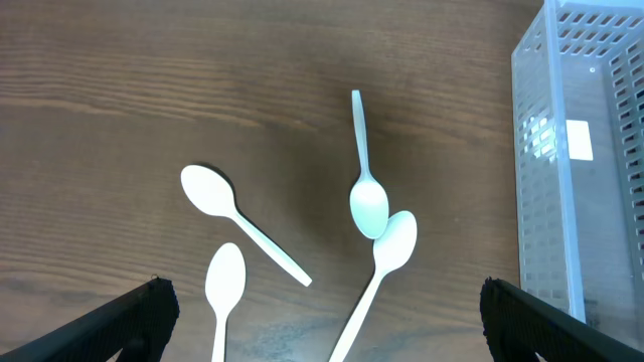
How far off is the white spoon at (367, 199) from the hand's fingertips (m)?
0.228
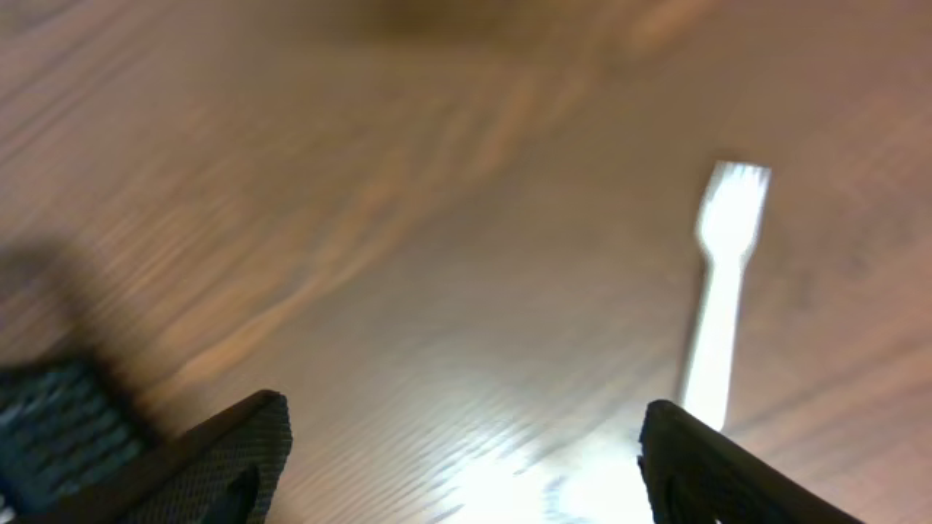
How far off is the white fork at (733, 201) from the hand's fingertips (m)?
0.246
